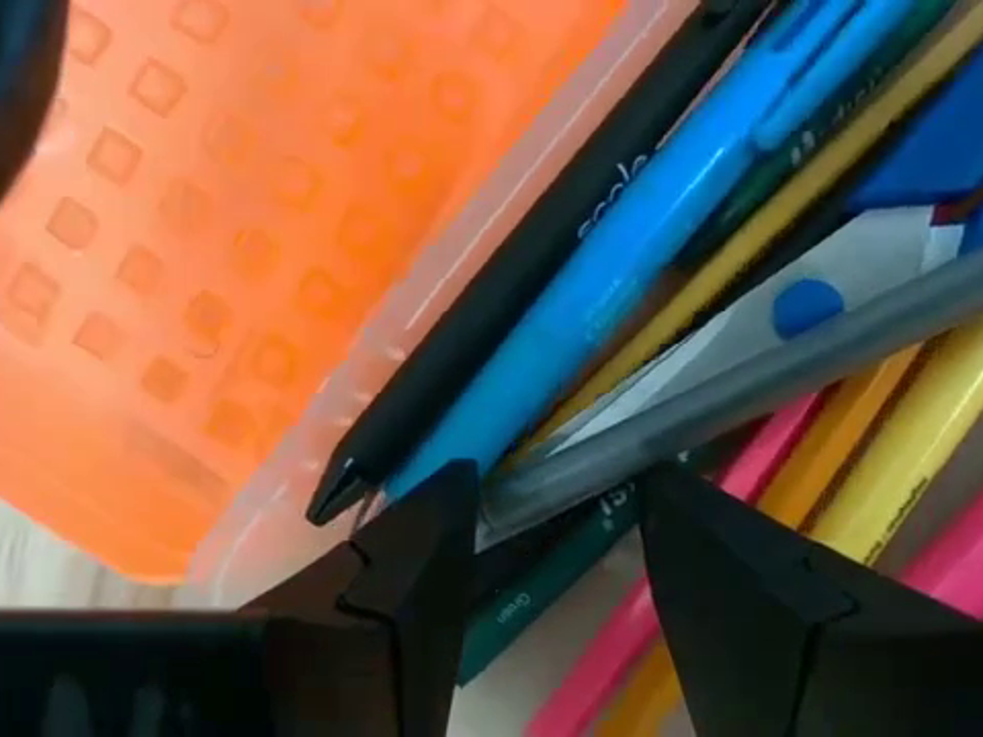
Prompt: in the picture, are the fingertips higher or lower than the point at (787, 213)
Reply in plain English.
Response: In the picture, the fingertips appear lower than the point at (787, 213).

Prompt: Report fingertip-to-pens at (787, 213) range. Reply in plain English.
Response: Approximately 2.2 in.

